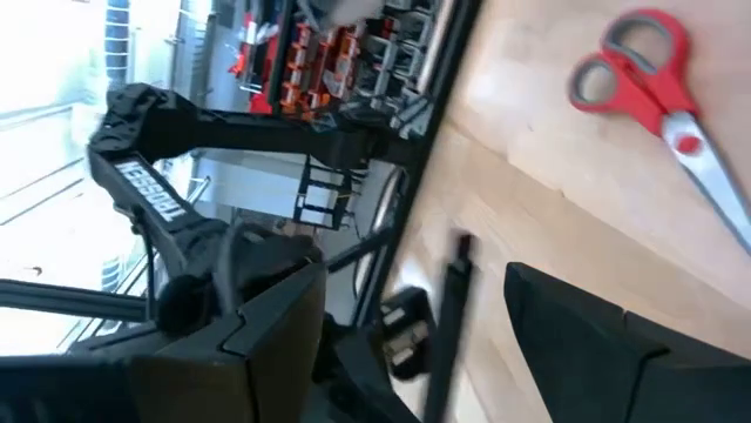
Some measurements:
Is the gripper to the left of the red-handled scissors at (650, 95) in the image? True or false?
true
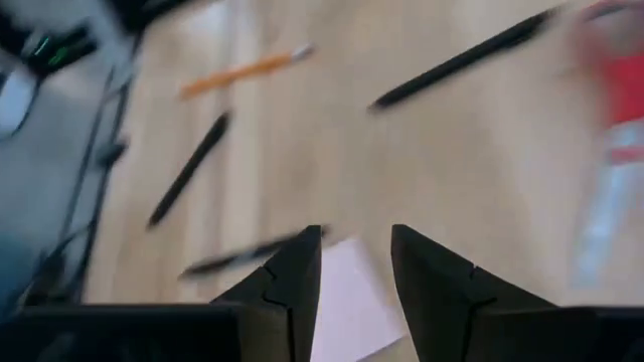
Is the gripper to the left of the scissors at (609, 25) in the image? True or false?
true
